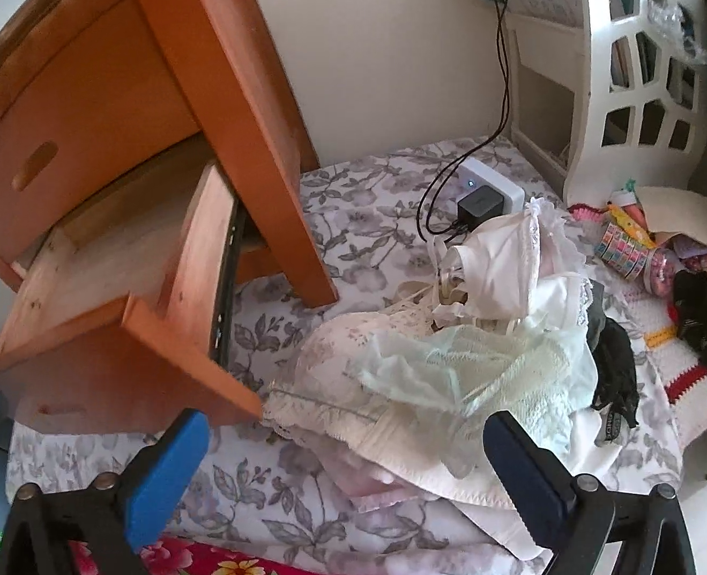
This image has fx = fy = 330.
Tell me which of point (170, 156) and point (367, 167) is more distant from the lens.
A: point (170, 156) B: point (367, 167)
B
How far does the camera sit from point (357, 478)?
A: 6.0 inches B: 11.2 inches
B
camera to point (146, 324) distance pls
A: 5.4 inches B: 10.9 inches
A
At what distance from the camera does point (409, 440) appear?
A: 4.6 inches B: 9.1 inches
B
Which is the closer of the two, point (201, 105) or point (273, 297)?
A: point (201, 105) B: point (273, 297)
A
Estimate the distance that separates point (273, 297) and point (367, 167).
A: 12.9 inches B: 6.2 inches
A
